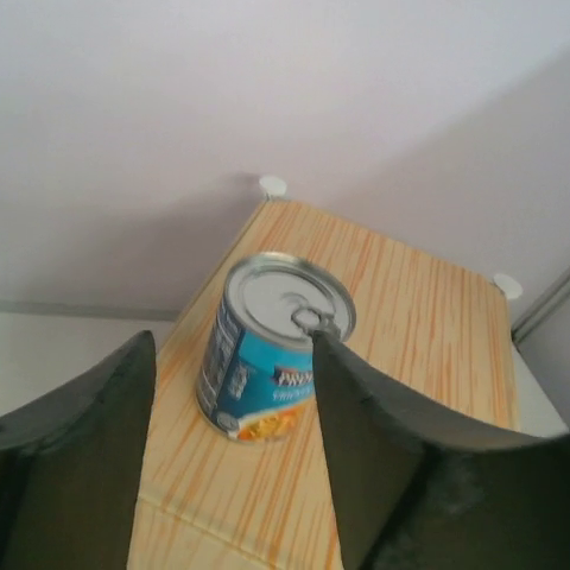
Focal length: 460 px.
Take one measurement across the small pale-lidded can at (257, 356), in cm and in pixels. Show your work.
True size ~ 13.0 cm
Opposite edges: (215, 426), (312, 265)
Size in pixels = sqrt((312 - 215)**2 + (426 - 265)**2) = 188 px
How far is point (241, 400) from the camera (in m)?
0.297
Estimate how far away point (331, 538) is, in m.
0.291
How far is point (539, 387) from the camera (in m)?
0.893
